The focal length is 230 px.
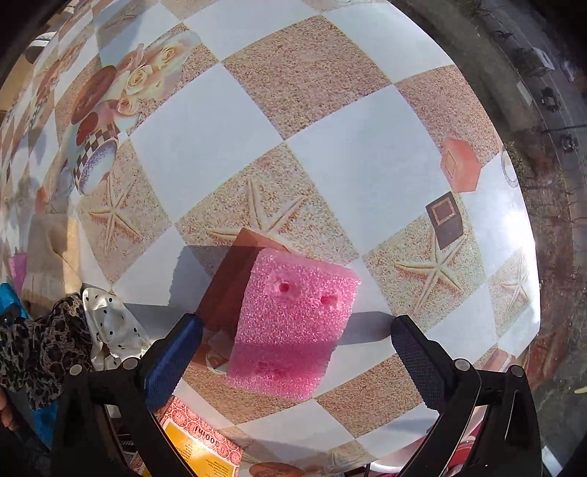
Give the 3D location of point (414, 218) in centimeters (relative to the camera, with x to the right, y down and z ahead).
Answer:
(5.5, -1.5, 9.4)

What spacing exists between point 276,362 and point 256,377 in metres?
0.013

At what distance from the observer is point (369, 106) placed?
8.3cm

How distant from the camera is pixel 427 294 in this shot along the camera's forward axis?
0.102m

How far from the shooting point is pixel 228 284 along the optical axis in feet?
0.333

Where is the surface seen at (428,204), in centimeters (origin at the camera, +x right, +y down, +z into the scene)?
(6.2, -2.2, 9.2)

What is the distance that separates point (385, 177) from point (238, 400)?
0.496ft

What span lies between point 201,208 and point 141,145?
0.169 feet

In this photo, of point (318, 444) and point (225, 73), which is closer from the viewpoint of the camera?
point (225, 73)

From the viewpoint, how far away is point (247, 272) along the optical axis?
100mm

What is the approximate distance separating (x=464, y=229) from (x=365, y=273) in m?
0.061

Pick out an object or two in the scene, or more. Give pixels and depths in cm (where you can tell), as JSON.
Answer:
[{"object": "leopard-print fabric", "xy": [44, 341]}, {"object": "printed box", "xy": [198, 436]}, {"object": "polka-dot fabric", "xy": [106, 326]}, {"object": "pink foam block", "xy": [293, 323], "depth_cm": 8.6}]

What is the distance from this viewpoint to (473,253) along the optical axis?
96 millimetres

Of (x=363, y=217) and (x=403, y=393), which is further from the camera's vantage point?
(x=403, y=393)

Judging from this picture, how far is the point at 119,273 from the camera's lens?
0.102 meters

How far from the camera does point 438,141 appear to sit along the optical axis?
85 millimetres

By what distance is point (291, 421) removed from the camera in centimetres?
12.2

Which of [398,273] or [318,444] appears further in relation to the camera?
[318,444]
